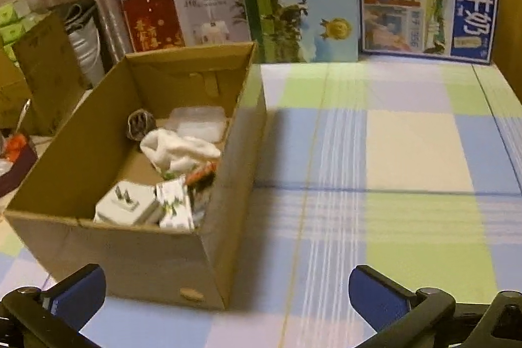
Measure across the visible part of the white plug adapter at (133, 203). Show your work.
Physical size ≈ 7.4 cm
Endpoints: (99, 200), (162, 207)
Size in the image = √((162 - 99)² + (207 - 200)²) = 63 px
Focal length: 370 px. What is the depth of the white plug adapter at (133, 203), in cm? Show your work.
Distance = focal length · physical size / size in the image = 370 · 7.4 / 63 = 43.5 cm
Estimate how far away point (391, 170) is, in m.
0.456
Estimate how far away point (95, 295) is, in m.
0.110
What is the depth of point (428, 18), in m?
0.585
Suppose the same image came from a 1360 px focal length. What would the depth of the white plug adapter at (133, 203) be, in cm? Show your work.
Distance = focal length · physical size / size in the image = 1360 · 7.4 / 63 = 159.7 cm
